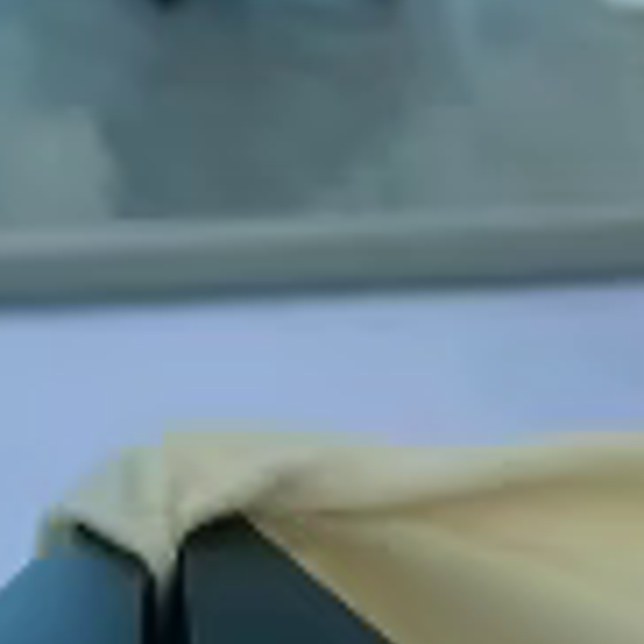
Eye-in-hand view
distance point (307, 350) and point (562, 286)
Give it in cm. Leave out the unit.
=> 17.2
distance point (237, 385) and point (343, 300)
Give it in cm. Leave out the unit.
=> 10.5
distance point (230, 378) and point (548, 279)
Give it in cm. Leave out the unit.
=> 22.2
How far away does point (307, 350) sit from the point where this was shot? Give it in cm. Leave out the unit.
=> 103.8
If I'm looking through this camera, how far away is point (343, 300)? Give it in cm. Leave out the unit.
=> 107.7
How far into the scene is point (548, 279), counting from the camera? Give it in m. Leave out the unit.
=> 1.101
